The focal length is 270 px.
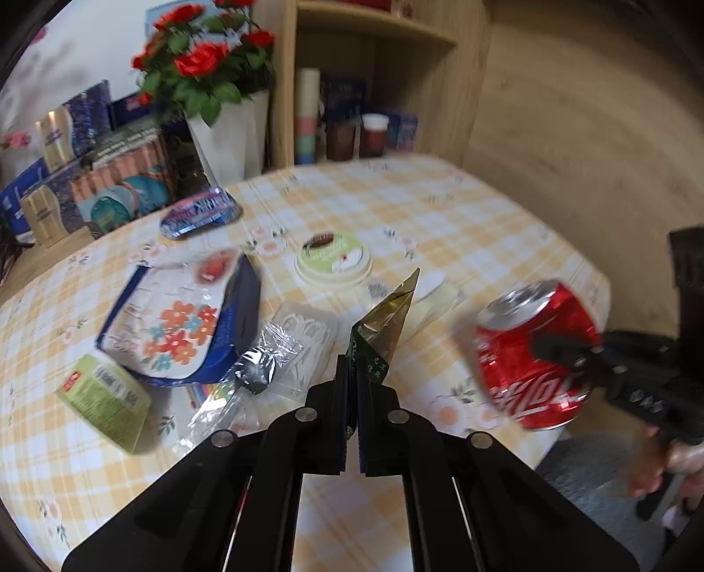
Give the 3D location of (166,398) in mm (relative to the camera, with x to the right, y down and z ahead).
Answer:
(-160, 93, 183)

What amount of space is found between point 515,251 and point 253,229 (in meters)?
0.398

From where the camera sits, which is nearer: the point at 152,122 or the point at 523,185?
the point at 152,122

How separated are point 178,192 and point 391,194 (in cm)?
43.5

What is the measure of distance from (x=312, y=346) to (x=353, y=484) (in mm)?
122

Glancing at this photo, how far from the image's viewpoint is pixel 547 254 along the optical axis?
1.253 feet

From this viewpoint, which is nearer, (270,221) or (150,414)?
(150,414)

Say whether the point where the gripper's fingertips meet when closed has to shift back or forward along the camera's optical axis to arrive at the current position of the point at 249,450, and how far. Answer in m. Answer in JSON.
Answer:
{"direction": "back", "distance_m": 0.066}

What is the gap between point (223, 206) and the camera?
348 mm

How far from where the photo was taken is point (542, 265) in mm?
356

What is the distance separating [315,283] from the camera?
0.282m

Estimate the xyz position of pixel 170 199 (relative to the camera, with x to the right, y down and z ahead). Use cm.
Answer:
(-33.8, -17.4, 40.5)

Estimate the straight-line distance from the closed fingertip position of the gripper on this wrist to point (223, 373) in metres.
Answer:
0.107

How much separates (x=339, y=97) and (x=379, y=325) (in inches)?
31.55

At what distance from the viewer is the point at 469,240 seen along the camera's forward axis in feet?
1.224

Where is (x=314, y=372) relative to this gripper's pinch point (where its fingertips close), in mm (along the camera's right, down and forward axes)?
(-29, 32, 86)

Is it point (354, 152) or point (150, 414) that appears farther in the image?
point (354, 152)

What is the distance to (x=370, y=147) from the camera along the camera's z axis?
0.594 metres

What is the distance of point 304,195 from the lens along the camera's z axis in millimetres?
421

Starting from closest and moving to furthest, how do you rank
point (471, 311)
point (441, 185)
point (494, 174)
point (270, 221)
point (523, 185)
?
point (471, 311)
point (270, 221)
point (441, 185)
point (523, 185)
point (494, 174)

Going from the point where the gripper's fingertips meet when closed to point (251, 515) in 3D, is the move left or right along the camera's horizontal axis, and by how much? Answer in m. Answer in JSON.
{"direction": "left", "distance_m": 0.020}

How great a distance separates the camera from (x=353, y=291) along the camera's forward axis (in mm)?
285

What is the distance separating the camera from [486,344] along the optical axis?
0.176 m

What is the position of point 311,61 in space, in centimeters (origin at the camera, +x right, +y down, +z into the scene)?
(-11.4, -68.0, 57.7)

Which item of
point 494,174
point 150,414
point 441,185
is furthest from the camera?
point 494,174

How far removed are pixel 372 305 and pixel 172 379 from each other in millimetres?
197

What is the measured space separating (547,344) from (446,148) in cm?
67.8
